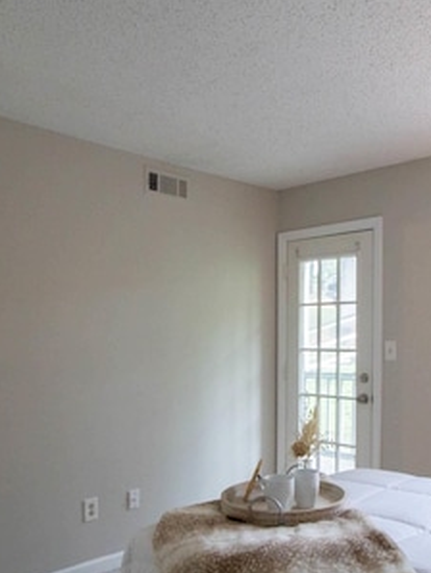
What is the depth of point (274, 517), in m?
1.864
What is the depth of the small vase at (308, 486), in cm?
196.8
